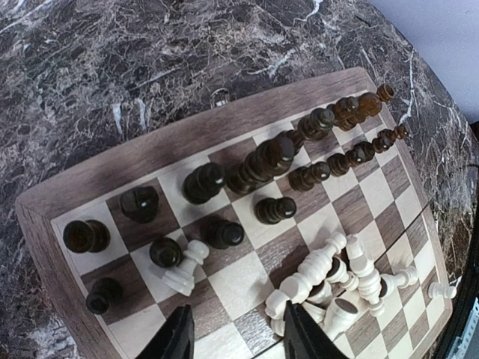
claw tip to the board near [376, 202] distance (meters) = 0.14
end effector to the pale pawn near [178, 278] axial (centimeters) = 2
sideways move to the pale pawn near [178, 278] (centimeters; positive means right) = -3
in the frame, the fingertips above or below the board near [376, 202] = below
